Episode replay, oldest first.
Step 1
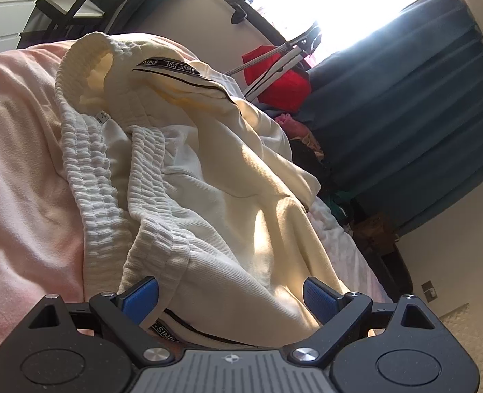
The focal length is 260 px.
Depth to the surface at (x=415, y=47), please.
~47.0 inches

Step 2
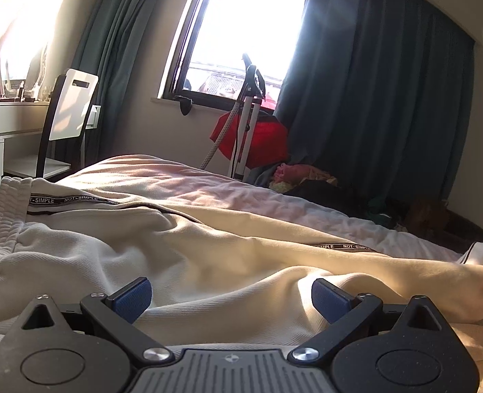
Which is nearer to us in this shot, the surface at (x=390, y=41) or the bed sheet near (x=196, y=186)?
The bed sheet near (x=196, y=186)

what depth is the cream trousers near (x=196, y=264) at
~9.6 inches

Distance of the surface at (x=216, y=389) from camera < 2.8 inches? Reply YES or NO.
YES

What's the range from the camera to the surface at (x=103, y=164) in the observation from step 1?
~7.3 inches

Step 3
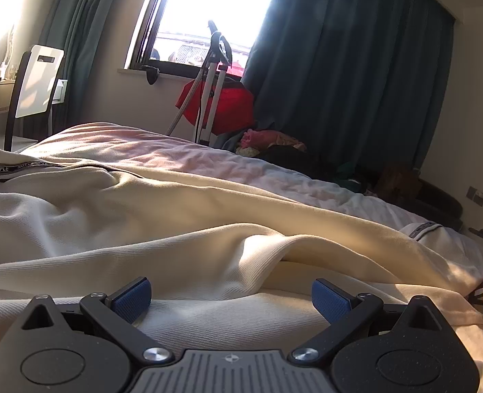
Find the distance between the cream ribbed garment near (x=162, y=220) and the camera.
~9.8 inches

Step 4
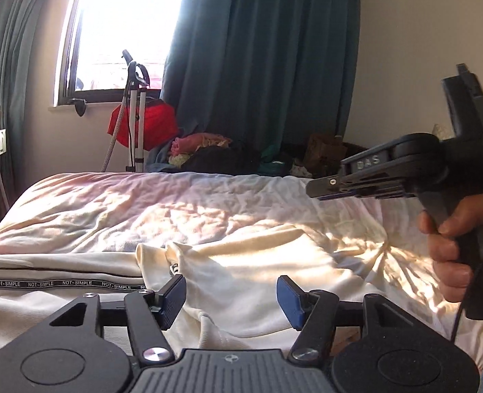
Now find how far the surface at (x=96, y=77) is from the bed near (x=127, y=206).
~62.8 inches

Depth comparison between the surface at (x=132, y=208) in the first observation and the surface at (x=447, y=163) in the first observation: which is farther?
The surface at (x=447, y=163) in the first observation

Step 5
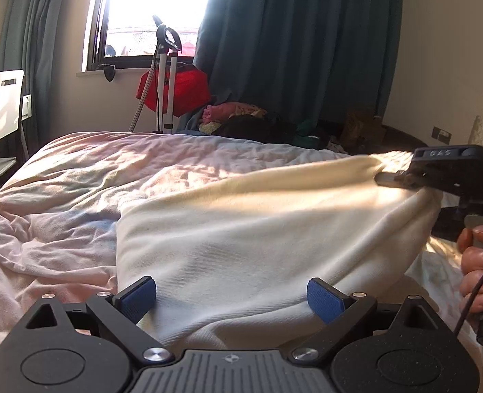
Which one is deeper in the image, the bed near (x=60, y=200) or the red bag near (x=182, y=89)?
The red bag

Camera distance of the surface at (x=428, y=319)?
~2.7 inches

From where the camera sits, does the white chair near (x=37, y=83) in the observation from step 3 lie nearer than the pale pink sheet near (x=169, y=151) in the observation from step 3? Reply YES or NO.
NO

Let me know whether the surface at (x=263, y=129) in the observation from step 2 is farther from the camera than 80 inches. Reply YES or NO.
NO

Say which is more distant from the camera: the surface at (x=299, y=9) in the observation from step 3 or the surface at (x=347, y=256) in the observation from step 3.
The surface at (x=299, y=9) in the observation from step 3

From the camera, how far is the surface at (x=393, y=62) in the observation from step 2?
~55.3 inches

